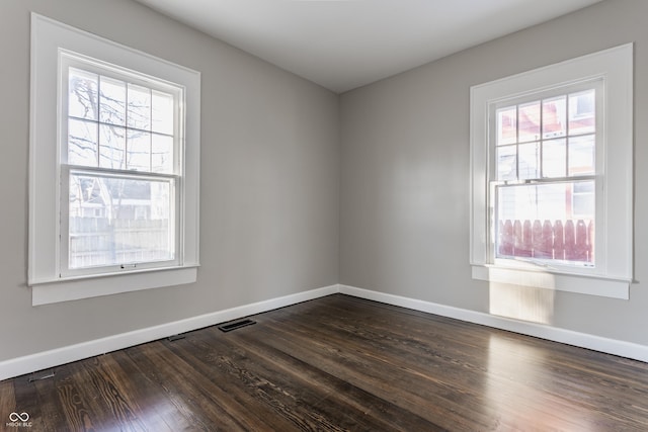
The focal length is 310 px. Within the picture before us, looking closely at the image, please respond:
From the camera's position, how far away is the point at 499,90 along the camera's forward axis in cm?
312

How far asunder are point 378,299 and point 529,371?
1.99 meters

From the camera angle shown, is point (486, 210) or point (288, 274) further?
point (288, 274)

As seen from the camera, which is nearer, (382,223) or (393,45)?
(393,45)

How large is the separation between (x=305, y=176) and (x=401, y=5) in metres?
2.15

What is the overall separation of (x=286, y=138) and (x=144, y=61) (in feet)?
5.41

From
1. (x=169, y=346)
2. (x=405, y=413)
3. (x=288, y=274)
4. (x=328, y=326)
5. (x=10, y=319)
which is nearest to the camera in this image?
(x=405, y=413)

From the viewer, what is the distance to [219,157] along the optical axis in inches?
126

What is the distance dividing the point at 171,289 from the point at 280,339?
1.11 meters

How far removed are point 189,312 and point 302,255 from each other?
1546mm

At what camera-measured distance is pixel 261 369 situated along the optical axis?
2.25 m

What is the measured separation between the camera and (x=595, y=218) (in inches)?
103

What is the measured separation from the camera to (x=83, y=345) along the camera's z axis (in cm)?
237

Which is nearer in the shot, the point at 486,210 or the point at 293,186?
the point at 486,210

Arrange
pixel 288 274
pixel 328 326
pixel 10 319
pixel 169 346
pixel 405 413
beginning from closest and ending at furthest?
pixel 405 413, pixel 10 319, pixel 169 346, pixel 328 326, pixel 288 274

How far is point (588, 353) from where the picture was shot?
2541 mm

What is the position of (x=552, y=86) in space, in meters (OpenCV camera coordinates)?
(2.06, -1.17, 2.81)

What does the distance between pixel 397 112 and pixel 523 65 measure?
137 centimetres

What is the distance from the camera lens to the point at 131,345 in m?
2.59

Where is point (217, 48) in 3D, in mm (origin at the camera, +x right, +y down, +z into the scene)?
(-1095, -1722, 3193)

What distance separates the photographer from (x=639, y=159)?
7.97ft

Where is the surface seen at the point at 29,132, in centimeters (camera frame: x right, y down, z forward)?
(-203, -58, 215)

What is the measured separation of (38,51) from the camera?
2174mm
